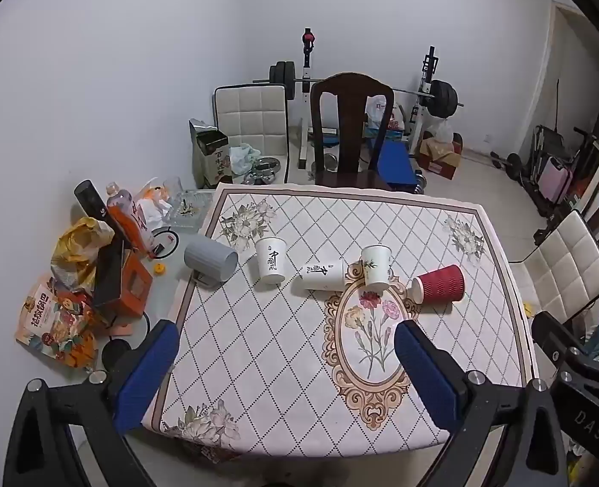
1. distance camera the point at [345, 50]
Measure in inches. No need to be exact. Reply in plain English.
The range from the camera to the point at [345, 50] is 67in.
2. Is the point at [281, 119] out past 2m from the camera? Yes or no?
no
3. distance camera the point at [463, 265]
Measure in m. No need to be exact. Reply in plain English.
Looking through the camera, the point at [463, 265] is about 0.62m away.
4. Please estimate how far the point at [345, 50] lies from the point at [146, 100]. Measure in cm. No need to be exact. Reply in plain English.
The point at [146, 100] lies at a distance from the point at [345, 50] of about 176cm.
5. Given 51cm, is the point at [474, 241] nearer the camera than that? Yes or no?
no
